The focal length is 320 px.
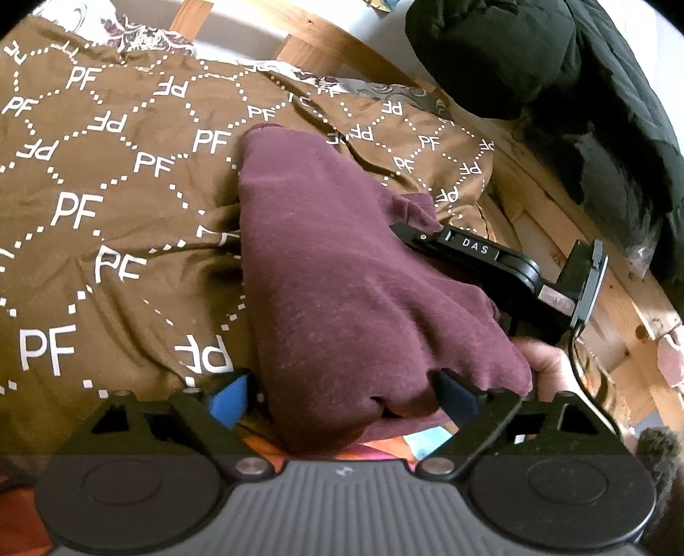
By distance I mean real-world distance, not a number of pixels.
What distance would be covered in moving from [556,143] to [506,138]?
0.393 ft

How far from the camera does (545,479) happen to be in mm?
46

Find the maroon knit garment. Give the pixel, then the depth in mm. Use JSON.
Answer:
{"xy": [342, 278], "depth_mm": 152}

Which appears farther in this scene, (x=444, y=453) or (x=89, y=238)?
(x=89, y=238)

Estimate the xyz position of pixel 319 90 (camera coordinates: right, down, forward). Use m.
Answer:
(-0.033, -0.266, 0.346)

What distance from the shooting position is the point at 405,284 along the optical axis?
6.31 inches

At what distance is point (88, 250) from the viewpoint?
0.135 meters

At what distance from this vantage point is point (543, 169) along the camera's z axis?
457 millimetres

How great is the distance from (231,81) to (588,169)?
0.514 metres

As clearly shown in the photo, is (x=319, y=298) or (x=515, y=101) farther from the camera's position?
(x=515, y=101)

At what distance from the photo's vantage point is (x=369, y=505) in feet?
0.158

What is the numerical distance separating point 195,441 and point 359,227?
0.163 meters

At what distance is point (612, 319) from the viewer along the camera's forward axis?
401mm

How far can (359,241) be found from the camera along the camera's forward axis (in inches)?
7.28

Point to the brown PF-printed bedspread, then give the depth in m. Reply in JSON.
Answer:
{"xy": [107, 205], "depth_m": 0.155}

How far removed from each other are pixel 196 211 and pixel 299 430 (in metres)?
0.157

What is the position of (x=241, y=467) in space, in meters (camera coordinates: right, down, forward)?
(-0.022, 0.037, 0.058)

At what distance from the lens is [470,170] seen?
1.305 ft

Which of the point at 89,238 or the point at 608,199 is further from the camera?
the point at 608,199
